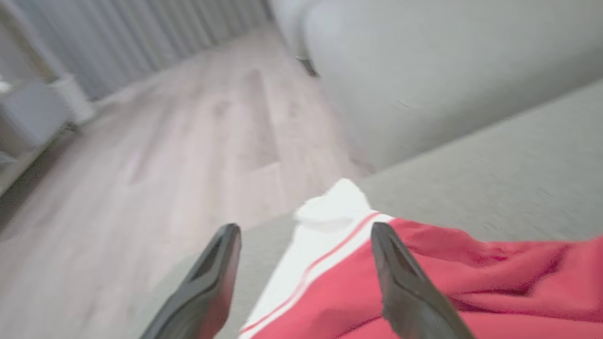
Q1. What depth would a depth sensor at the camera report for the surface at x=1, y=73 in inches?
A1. I'd say 95.1 inches.

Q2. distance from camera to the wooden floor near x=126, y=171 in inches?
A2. Roughly 65.8 inches from the viewpoint.

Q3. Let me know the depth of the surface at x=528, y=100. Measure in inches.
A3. About 20.1 inches.

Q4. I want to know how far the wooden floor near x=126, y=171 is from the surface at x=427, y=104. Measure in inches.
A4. Estimated: 61.5 inches.

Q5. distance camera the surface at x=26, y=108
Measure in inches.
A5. Depth: 82.2 inches.

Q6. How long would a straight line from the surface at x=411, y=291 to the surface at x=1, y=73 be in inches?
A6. I get 129.4 inches.

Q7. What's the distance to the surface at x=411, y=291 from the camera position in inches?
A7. 3.0 inches, roughly.

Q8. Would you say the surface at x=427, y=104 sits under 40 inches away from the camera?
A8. Yes

